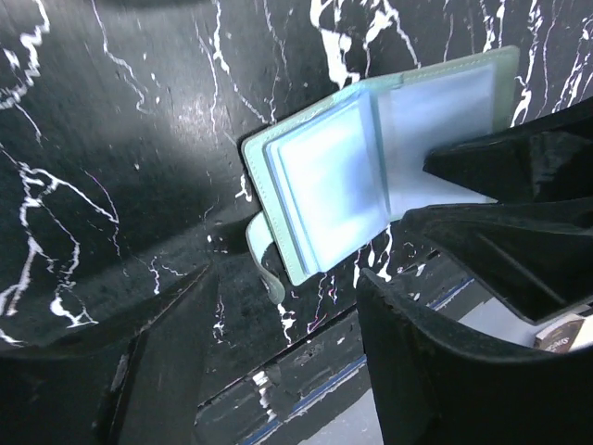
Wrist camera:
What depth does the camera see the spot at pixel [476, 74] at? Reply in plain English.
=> It's 18.6 centimetres away.
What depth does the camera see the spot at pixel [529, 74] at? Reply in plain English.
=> It's 29.0 centimetres away.
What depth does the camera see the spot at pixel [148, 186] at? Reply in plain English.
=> It's 16.2 centimetres away.
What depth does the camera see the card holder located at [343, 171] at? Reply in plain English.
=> It's 21.0 centimetres away.
